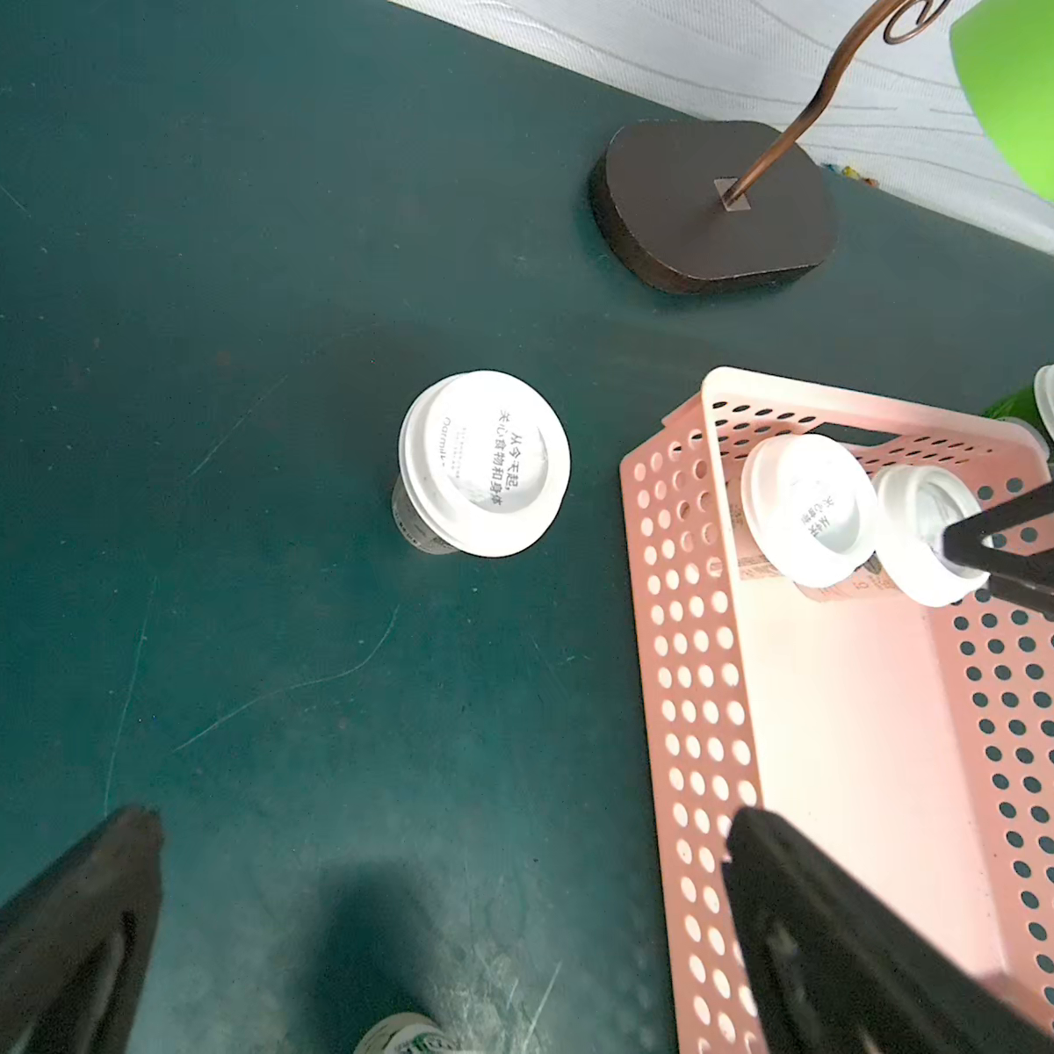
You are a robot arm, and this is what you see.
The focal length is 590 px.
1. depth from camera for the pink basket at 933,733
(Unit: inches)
14.5
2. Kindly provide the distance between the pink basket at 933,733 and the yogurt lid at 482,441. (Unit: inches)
13.9
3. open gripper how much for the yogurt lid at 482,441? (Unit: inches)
2.8
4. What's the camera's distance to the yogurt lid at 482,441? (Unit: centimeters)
24.5
